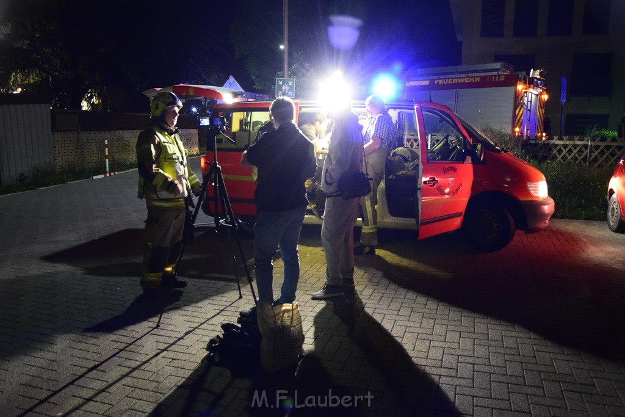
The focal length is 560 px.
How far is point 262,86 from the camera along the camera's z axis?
34094 mm

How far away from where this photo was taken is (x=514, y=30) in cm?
3197

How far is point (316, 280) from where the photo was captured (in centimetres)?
650

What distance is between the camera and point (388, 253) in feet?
25.6

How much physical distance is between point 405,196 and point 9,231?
21.2 ft

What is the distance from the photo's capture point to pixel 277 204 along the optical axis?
4.39m

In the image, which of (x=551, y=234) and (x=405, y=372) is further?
(x=551, y=234)

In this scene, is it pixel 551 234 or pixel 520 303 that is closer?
pixel 520 303

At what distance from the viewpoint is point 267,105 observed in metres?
8.09

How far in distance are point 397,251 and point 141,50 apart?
2390 centimetres

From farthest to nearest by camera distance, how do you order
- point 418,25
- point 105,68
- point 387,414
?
1. point 418,25
2. point 105,68
3. point 387,414

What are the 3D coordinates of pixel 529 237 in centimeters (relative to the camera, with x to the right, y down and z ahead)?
(342, 46, 879)

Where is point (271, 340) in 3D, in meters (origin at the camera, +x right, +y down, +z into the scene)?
(-0.30, 0.96, 4.06)

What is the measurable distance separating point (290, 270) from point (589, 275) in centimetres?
397

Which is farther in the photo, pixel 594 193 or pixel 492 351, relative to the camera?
pixel 594 193

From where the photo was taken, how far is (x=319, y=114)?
24.7 ft

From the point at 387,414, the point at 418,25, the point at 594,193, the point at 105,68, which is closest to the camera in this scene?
the point at 387,414

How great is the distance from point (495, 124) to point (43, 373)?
1469 cm

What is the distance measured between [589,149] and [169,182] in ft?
43.0

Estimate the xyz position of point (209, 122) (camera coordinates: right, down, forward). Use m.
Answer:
(-1.05, -0.87, 5.64)

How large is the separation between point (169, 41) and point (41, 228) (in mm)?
21756

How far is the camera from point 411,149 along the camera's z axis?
27.0 feet

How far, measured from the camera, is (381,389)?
3.91 meters
